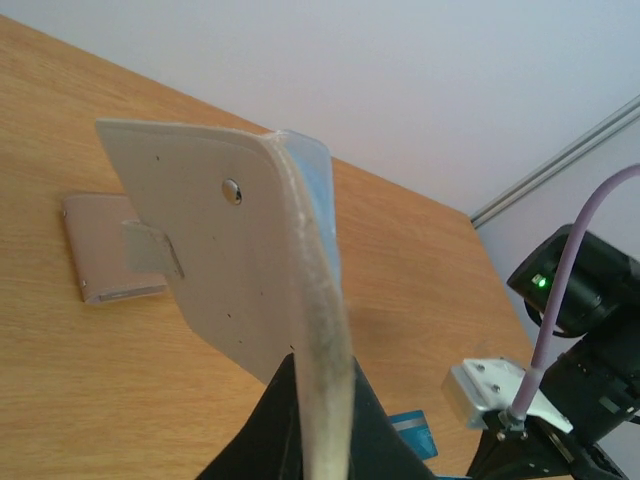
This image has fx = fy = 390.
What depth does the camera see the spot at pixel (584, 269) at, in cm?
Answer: 29.5 cm.
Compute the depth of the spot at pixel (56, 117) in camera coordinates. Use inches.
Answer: 16.6 in.
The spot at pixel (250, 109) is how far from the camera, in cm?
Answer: 62.5 cm.
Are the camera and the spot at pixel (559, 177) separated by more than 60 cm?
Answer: Yes.
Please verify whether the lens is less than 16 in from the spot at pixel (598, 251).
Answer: Yes.
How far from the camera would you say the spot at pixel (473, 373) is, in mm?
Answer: 294 mm.
